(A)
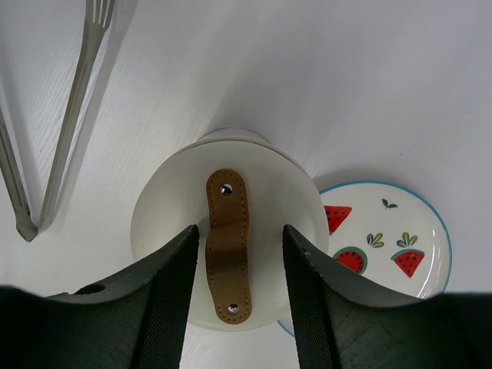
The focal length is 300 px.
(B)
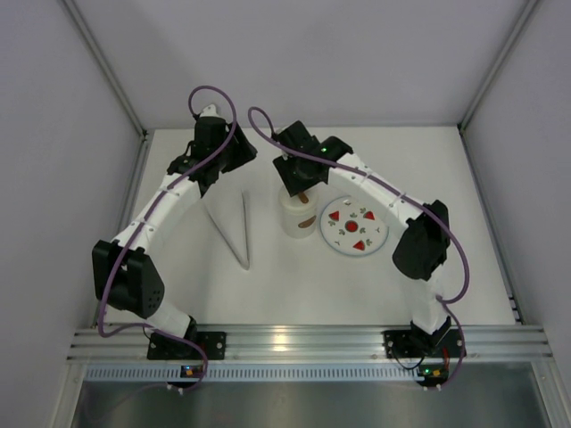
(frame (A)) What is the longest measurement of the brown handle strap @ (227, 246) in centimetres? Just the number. 7.8
